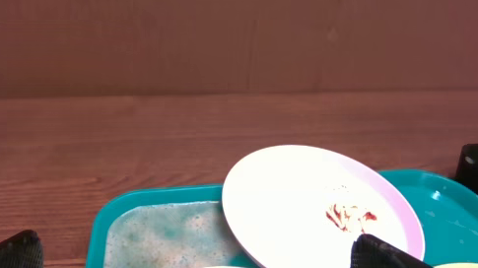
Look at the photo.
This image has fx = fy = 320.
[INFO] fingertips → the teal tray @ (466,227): 37 cm
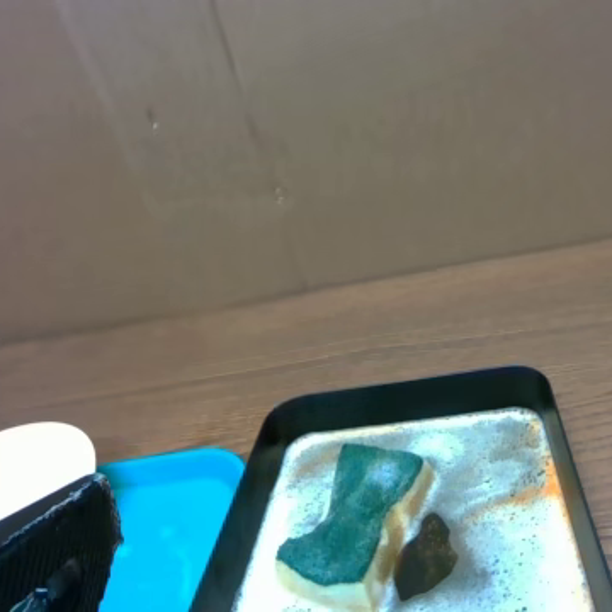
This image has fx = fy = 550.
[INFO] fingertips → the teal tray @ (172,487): 34 cm
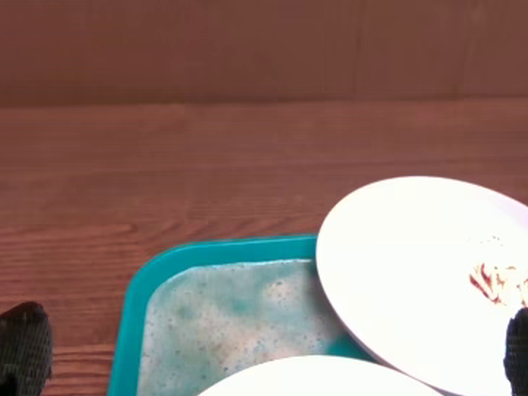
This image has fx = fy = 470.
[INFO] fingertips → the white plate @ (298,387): 13 cm
